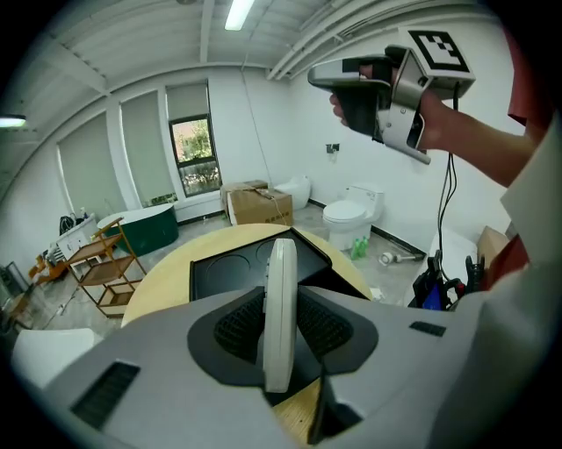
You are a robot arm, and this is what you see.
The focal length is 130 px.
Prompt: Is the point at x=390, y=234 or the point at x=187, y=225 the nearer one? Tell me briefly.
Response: The point at x=390, y=234.

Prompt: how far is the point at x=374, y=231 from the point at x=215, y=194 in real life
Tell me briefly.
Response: About 9.6 ft.

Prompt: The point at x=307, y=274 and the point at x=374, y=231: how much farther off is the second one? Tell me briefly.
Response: About 4.6 ft further away.

